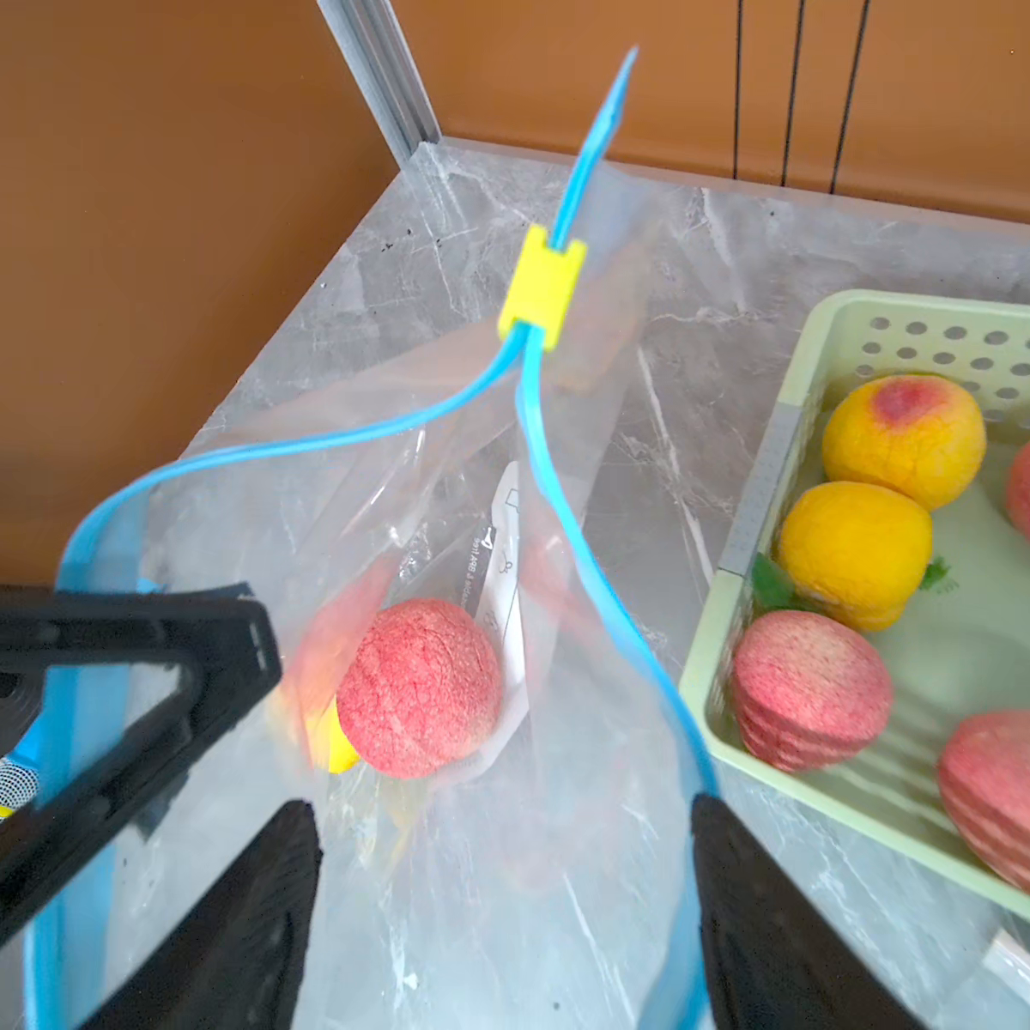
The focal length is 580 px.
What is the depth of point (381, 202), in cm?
56.7
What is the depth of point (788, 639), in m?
0.238
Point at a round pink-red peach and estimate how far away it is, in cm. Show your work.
Position in the image: (418, 687)
Edge pixels: (354, 655), (496, 729)
Apparent size = √((496 - 354)² + (729 - 655)²) = 160 px
Real size ≈ 7.0 cm
Depth = focal length · real size / apparent size = 580 · 7.0 / 160 = 25.4 cm
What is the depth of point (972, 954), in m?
0.229
